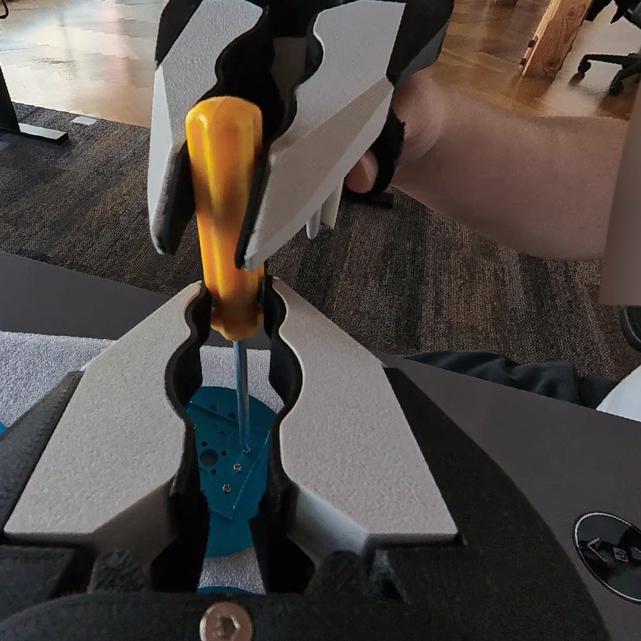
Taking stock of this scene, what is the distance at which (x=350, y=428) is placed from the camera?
8.3 centimetres

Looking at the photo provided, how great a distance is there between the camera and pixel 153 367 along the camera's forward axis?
0.090 meters

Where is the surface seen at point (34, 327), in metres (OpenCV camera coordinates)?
(-0.167, 0.004, 0.228)

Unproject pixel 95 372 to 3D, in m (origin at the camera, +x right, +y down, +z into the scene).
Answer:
(-0.049, 0.011, 0.087)

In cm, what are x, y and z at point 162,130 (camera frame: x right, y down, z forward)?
(-4.3, -5.1, 11.2)

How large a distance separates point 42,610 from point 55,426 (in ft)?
0.115

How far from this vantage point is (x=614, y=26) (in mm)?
4194

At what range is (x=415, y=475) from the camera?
0.249ft

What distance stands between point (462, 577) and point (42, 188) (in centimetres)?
188.0

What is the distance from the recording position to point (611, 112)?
9.382ft

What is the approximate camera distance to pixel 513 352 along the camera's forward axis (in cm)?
132.5

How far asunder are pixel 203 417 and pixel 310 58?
0.501ft

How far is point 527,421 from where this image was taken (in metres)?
0.247

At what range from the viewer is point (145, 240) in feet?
4.581

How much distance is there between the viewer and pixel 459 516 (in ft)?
0.232
